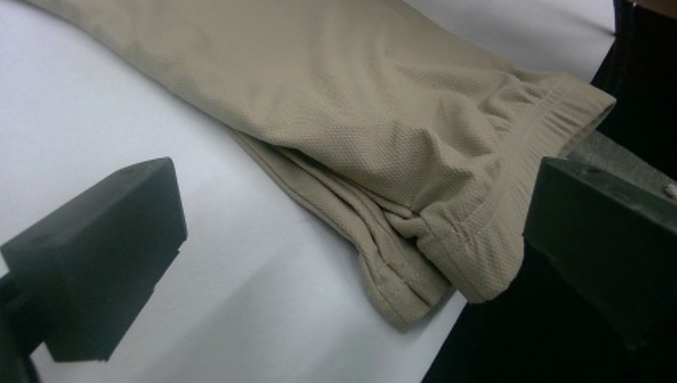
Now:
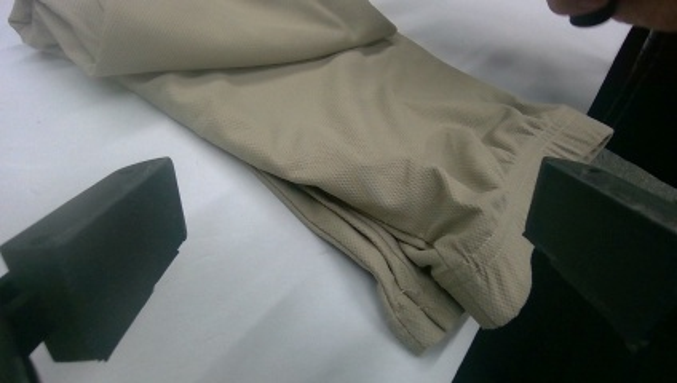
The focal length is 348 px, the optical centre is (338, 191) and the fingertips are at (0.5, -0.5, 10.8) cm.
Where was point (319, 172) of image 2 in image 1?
[299, 133]
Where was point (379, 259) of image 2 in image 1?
[361, 228]
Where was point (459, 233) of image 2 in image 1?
[447, 200]
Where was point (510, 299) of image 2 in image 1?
[499, 271]
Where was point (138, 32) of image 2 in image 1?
out of view
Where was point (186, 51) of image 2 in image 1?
out of view
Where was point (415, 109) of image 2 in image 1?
[407, 72]
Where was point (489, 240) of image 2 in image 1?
[480, 207]
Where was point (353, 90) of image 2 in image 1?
[340, 49]
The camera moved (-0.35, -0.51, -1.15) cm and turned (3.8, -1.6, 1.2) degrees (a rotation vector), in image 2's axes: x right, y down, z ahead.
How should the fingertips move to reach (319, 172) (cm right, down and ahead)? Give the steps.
Same point in image 1: (299, 133)
Lens distortion: small
Corrected for the turn = (299, 133) rotated by (-3.8, 1.6, -1.2) degrees = (308, 157)
Disparity in y = 157 - 172 = -15 px
Pixels from centre = 157 - 191 = -34 px
Depth = (focal length · move down - pixels from centre · move ahead) / disparity = (348 · (-0.51) - (-34) · (-1.15)) / (-15) = (-177.48 - 39.1) / (-15) = -216.58 / (-15) = 14.4 cm
Right of the camera = (x - centre x) · depth / focal length = (319 - 338) · 14.4 / 348 = -0.8 cm
Down from the camera = (y - centre y) · depth / focal length = (172 - 191) · 14.4 / 348 = -0.8 cm
From the fingertips = (right, down, depth) - fingertips = (-0.8, -0.8, 14.4) - (0.5, -0.5, 10.8) = (-1.3, -0.3, 3.6) cm
If I closed now, would that point be between the fingertips? no
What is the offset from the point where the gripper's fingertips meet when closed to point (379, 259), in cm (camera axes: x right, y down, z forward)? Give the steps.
Same point in image 1: (361, 228)
Lens distortion: small
Corrected for the turn = (361, 228) rotated by (-3.8, 1.6, -1.2) degrees = (372, 251)
Disparity in y = 251 - 259 = -8 px, too small to triangulate
Depth by eye ≈ 13.9 cm
Right of the camera = (x - centre x) · depth / focal length = (379 - 338) · 13.9 / 348 = 1.6 cm
Down from the camera = (y - centre y) · depth / focal length = (259 - 191) · 13.9 / 348 = 2.7 cm
From the fingertips = (right, down, depth) - fingertips = (1.6, 2.7, 13.9) - (0.5, -0.5, 10.8) = (1.1, 3.2, 3.1) cm
If I closed now, would that point be between the fingertips? no
